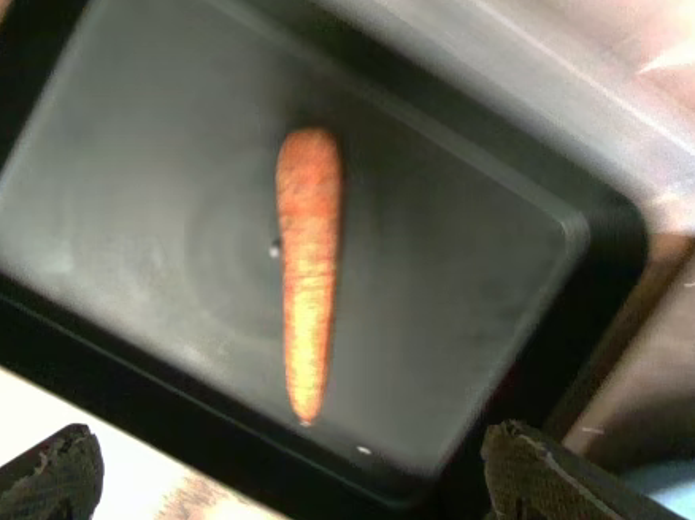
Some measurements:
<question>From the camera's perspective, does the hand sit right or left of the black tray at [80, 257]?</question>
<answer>Right</answer>
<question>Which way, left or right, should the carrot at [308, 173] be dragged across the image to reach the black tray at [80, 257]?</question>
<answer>Left</answer>
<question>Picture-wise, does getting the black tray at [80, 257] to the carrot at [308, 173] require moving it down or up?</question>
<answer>Up</answer>
